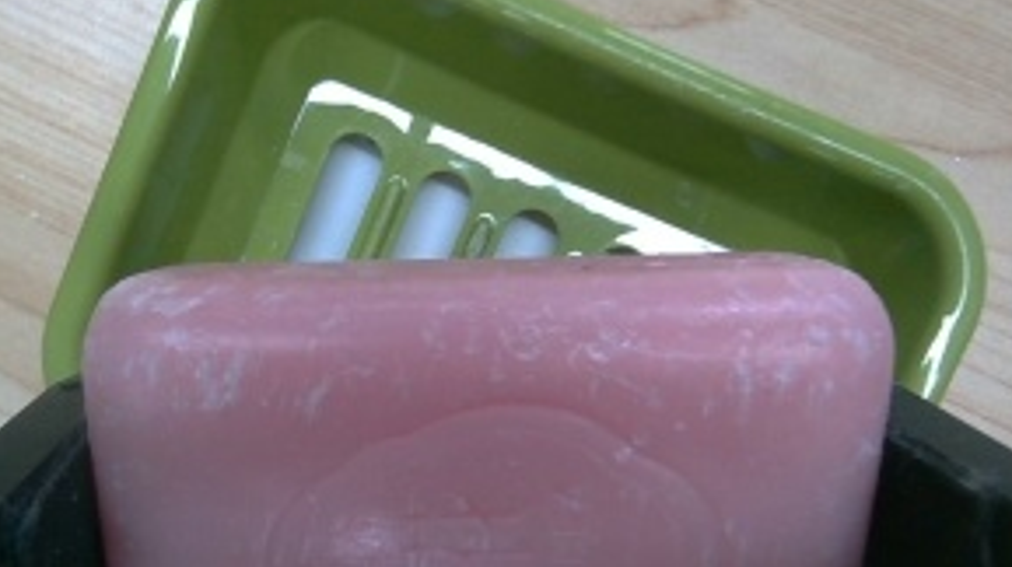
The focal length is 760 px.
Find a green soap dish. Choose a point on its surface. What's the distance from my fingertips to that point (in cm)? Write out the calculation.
Where the fingertips would meet: at (485, 436), depth ~ 11.2 cm
Green soap dish: at (211, 169), depth ~ 12.7 cm
Ahead = object depth - fingertip depth = 12.7 - 11.2 = 1.5 cm
Right of the fingertips ~ -4.5 cm
Down from the fingertips ~ -4.4 cm
Distance = sqrt(ahead**2 + right**2 + down**2) = sqrt(1.5**2 + (-4.5)**2 + (-4.4)**2) = 6.5 cm
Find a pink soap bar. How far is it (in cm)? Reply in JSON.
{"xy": [491, 498], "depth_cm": 6.8}
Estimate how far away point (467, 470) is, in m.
0.068
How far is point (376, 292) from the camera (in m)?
0.067
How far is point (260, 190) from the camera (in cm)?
13.7
